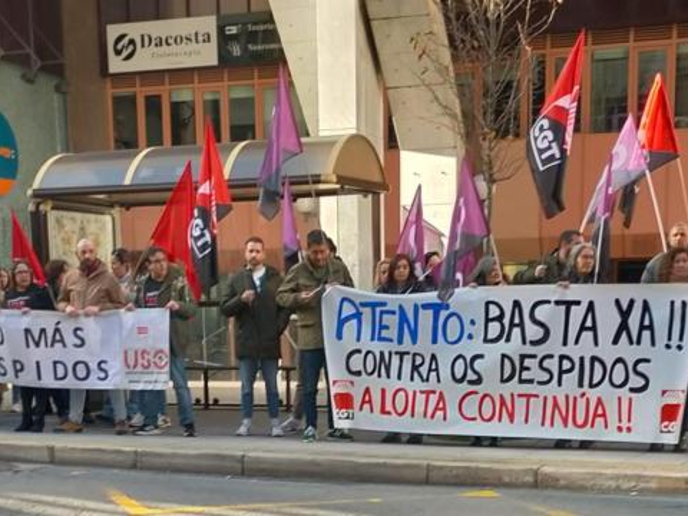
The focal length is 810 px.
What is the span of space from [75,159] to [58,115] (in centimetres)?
950

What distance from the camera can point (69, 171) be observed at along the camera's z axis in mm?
9570

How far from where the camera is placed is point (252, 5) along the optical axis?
17277 mm

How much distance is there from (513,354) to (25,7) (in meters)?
14.9

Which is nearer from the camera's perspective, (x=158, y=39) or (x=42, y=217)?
(x=42, y=217)

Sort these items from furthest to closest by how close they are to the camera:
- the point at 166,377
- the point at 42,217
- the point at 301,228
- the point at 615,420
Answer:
the point at 301,228
the point at 42,217
the point at 166,377
the point at 615,420

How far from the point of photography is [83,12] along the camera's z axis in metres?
18.1

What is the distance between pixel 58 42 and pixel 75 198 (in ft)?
32.5

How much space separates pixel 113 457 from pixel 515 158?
10.4 meters

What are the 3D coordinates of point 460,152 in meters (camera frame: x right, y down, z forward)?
(1.86, -1.68, 13.03)

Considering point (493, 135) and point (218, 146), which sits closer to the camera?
point (218, 146)

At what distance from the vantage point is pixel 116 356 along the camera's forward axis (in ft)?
25.6

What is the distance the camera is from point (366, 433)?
7819 millimetres

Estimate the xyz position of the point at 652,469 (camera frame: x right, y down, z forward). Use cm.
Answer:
(219, 150, 584)

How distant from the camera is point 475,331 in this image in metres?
6.81

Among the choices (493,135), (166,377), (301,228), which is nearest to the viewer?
(166,377)

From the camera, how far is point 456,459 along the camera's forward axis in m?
6.35

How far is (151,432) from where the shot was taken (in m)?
7.90

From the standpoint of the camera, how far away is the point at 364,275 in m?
12.5

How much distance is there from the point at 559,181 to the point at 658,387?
1.82 m

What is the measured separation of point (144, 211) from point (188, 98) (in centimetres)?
281

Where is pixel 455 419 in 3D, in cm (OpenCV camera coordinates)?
(94, 136, 689)
